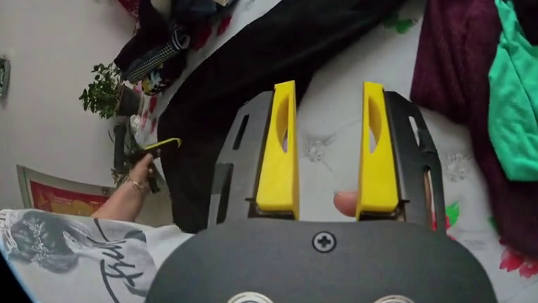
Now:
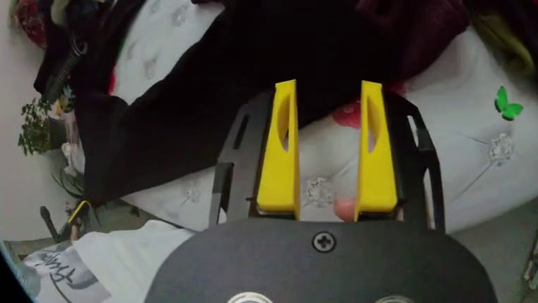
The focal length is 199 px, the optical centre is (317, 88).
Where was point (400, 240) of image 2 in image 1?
on the gripper
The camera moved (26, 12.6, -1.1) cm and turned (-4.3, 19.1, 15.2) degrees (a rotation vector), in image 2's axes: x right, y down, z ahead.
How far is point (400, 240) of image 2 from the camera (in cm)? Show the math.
Match in image 1: it moves with the camera, so can't triangulate
Depth by eye ≈ 4.3 cm
